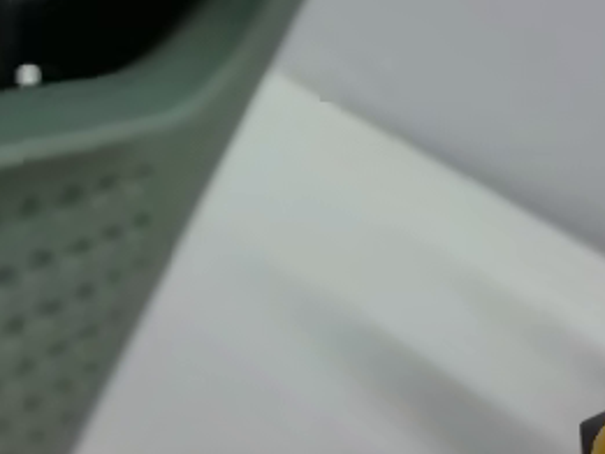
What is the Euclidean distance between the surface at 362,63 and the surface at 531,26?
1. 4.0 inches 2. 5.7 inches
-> 1.
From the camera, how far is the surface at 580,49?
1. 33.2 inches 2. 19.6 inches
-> 1.
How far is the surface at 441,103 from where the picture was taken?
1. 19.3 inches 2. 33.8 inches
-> 2.
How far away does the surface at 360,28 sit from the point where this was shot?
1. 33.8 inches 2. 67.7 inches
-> 1.
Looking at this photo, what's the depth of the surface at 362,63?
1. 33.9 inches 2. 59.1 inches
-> 1.
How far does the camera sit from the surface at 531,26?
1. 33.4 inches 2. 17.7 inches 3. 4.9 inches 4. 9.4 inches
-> 1.
